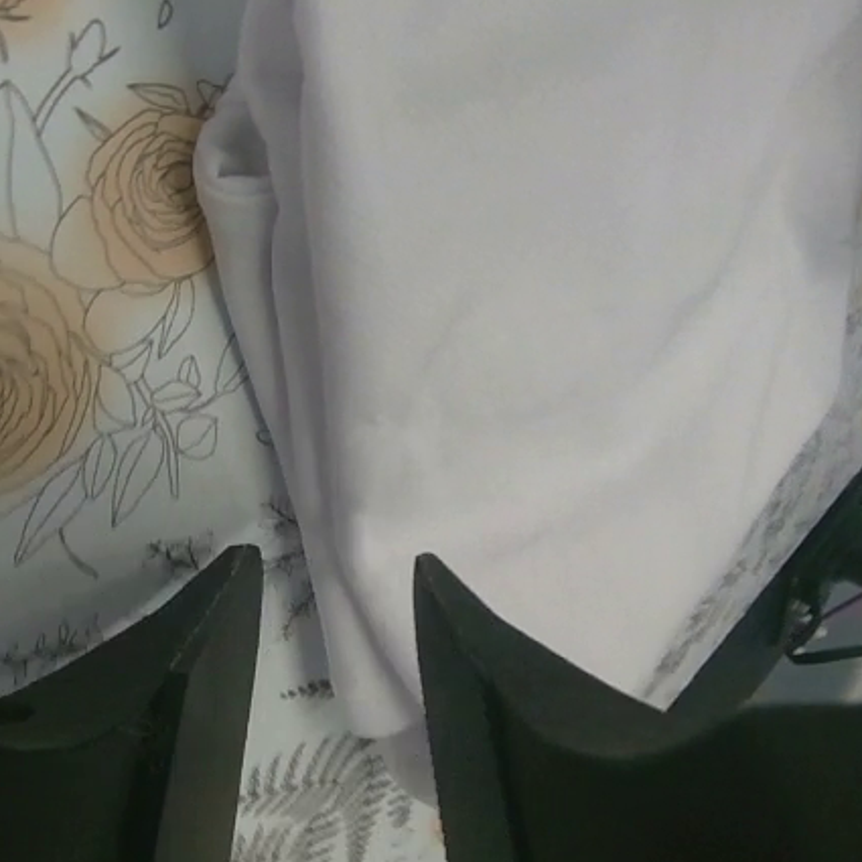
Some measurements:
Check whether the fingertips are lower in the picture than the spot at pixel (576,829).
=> No.
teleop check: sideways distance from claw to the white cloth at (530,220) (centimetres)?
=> Something like 4cm to the right.
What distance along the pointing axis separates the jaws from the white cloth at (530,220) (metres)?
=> It's 0.05m.
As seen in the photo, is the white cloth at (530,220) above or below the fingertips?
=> The white cloth at (530,220) appears above the fingertips in the photo.
